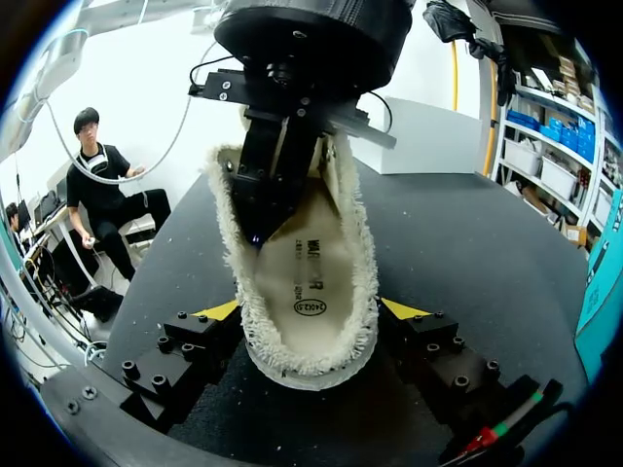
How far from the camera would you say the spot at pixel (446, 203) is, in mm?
The spot at pixel (446, 203) sits about 254mm away.
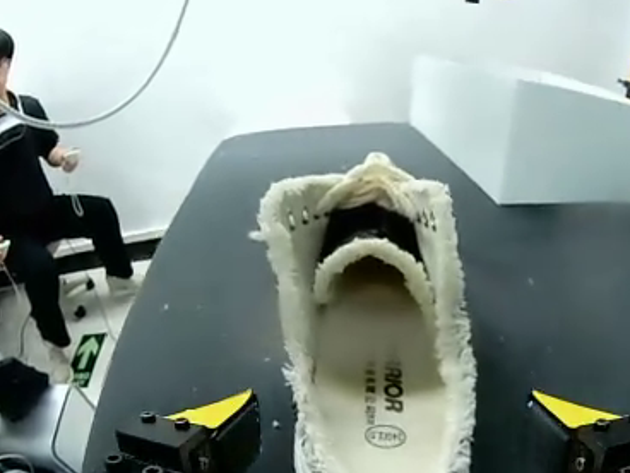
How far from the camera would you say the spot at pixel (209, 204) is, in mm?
The spot at pixel (209, 204) sits about 412mm away.
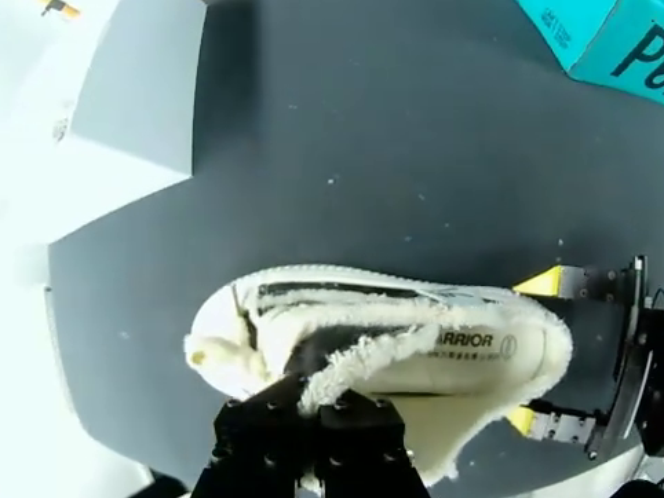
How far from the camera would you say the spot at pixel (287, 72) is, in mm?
The spot at pixel (287, 72) sits about 242mm away.
